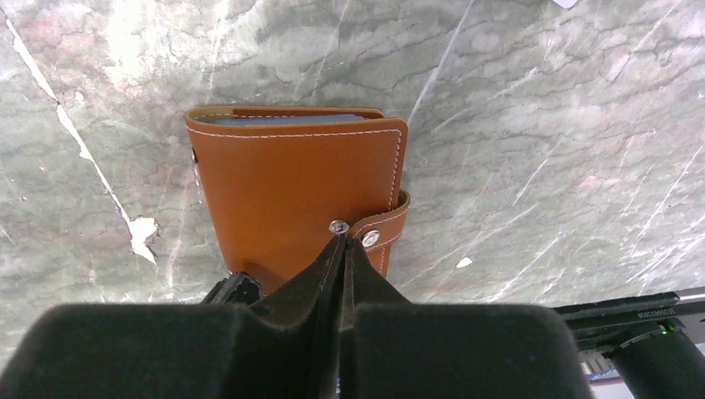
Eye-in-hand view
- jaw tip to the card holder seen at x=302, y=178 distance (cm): 3.3
